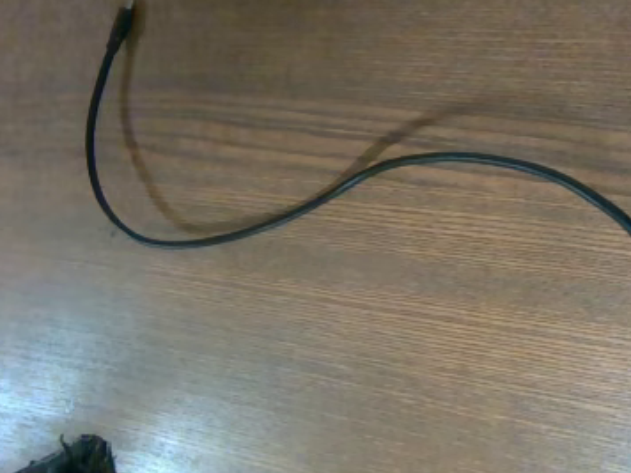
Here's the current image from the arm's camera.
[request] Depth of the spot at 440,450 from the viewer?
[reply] Approx. 29.1 cm.
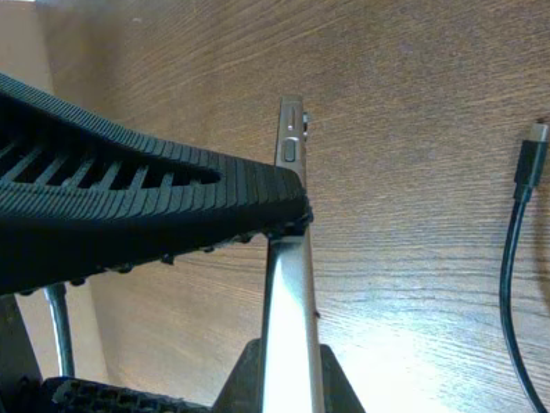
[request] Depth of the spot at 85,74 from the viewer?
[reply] Approx. 62.2 cm.
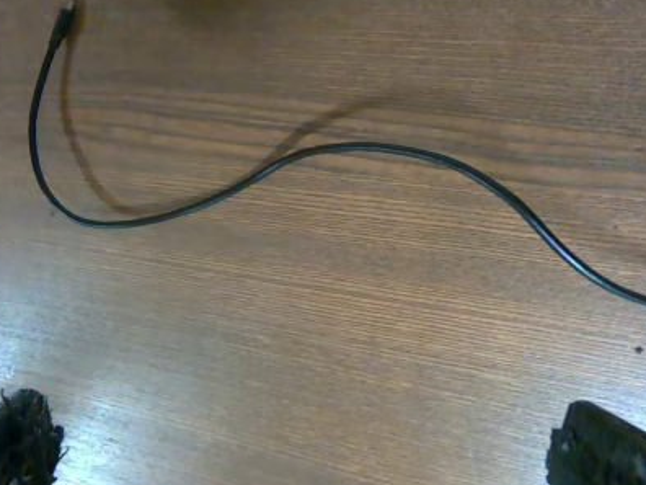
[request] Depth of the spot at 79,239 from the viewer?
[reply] Approx. 34.4 cm.
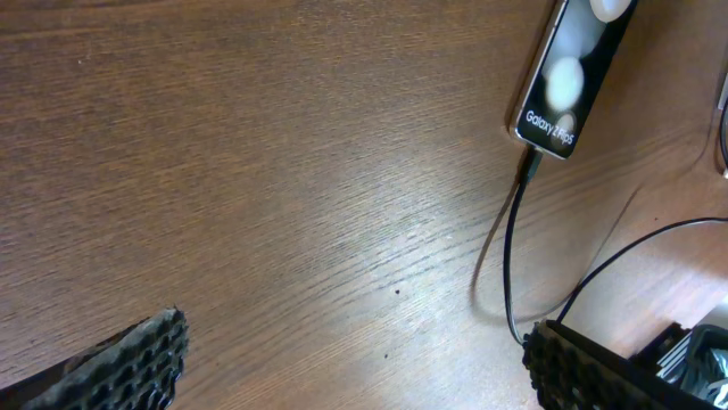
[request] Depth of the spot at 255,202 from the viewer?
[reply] Approx. 17.1 cm.
